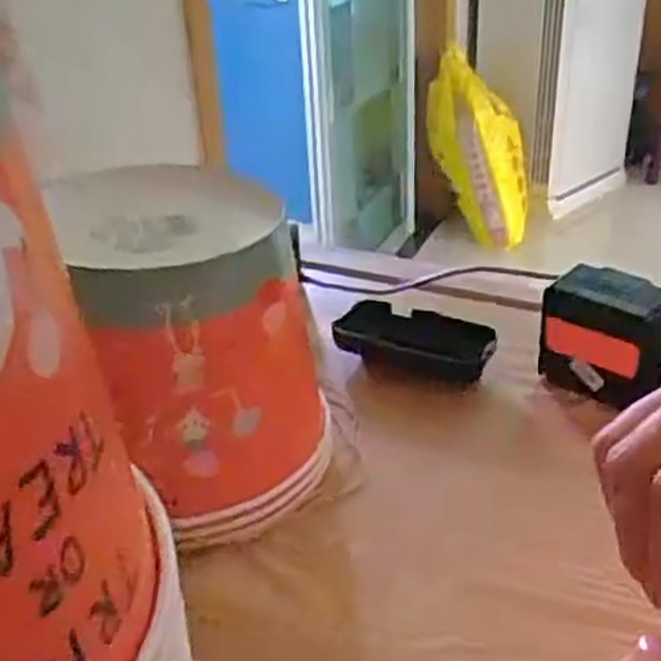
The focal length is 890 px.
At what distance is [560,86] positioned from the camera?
2577mm

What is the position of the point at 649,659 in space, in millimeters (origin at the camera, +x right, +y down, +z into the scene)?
(88, 91, 232)

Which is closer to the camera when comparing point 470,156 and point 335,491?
point 335,491

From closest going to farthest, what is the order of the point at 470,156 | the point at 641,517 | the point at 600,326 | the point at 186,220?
the point at 641,517
the point at 186,220
the point at 600,326
the point at 470,156

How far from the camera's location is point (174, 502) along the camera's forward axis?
45.6cm

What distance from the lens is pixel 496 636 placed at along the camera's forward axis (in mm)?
406

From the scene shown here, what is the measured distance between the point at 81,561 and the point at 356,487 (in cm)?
34.3

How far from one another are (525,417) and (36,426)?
1.416 feet

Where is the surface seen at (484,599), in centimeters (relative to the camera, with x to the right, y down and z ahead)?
(7.5, 13.3, 42.8)

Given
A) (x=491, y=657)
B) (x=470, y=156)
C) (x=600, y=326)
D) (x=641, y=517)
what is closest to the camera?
(x=641, y=517)

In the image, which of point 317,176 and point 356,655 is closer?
point 356,655

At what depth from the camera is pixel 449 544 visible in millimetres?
467

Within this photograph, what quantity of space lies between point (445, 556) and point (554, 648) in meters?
0.083

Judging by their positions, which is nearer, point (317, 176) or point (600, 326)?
point (600, 326)

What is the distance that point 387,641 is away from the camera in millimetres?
410

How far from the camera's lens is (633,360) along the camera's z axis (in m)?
0.542

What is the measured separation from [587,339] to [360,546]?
20.4 centimetres

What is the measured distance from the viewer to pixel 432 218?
8.745 feet

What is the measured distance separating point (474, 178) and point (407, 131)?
0.942 ft

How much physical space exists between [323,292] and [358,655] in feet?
1.053

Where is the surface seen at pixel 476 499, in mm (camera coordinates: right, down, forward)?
(83, 96, 496)

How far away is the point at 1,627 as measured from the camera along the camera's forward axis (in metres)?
0.156

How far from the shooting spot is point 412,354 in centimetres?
60.2
